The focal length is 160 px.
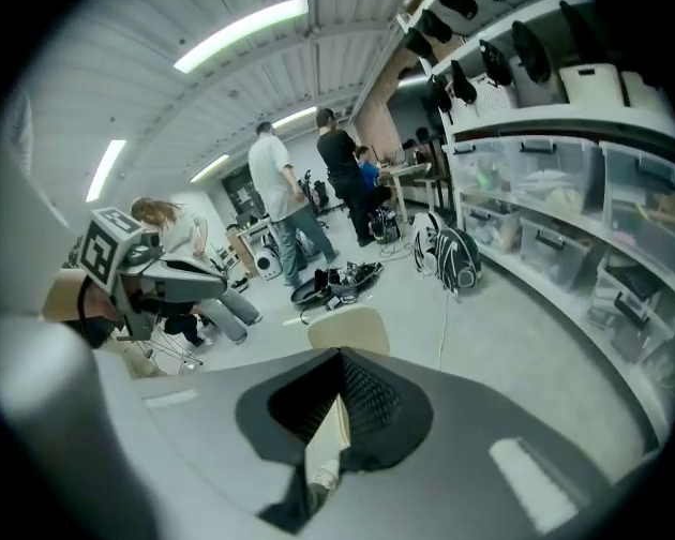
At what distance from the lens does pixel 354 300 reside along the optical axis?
1291 mm

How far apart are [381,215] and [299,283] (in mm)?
1230

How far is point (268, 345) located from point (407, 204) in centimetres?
322.6

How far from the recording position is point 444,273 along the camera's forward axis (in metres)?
0.991

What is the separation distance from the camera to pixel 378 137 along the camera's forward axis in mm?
2883

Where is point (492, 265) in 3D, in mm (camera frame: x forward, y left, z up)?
(965, -1204, 36)

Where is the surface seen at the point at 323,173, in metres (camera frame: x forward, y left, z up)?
(4.254, 0.427, 2.805)

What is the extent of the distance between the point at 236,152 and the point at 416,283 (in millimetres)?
4763

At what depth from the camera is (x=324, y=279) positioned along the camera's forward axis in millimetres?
1407

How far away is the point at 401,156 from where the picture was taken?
202.0cm

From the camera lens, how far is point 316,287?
1.396 metres

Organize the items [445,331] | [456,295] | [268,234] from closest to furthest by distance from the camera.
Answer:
[445,331] < [456,295] < [268,234]

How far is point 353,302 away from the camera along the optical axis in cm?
128.0

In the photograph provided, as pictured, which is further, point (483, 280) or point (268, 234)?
point (268, 234)

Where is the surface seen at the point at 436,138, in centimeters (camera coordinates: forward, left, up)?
(108.4, -89.8, 120.1)

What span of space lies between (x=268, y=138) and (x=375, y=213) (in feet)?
4.583

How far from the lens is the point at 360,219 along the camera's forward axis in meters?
1.922

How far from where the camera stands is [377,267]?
57.74 inches

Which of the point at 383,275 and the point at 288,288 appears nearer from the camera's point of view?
the point at 383,275

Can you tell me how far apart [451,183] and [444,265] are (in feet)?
3.678

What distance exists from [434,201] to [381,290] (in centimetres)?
185.0

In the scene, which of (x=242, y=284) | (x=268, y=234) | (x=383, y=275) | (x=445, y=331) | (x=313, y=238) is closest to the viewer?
(x=445, y=331)

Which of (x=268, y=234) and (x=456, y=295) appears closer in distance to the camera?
(x=456, y=295)
